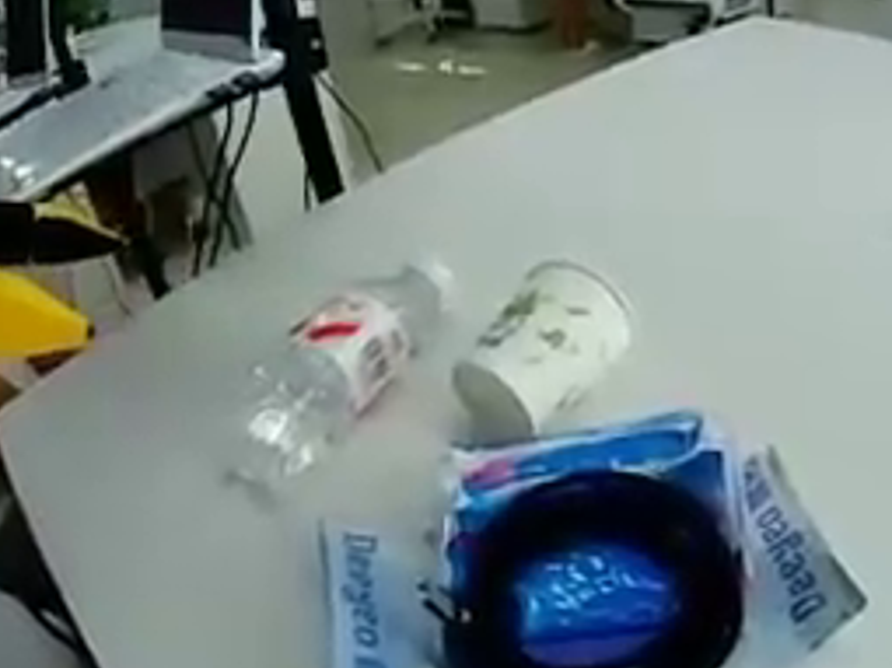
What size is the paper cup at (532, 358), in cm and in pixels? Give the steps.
True size ~ 9.5 cm
Endpoints: (472, 419), (606, 285)
Size in pixels = sqrt((606 - 472)**2 + (419 - 285)**2) = 190 px
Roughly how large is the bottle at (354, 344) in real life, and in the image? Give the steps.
True size ~ 16.7 cm
Endpoints: (235, 463), (436, 263)
Size in pixels = sqrt((436 - 235)**2 + (463 - 263)**2) = 284 px
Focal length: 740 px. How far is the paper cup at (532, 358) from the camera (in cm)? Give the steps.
Depth = focal length * true size / size in pixels = 740 * 9.5 / 190 = 37.0 cm
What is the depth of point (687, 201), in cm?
56.0
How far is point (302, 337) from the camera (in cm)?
38.1
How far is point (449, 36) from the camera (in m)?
4.051
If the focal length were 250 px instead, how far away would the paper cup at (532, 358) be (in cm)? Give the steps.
Depth = focal length * true size / size in pixels = 250 * 9.5 / 190 = 12.5 cm
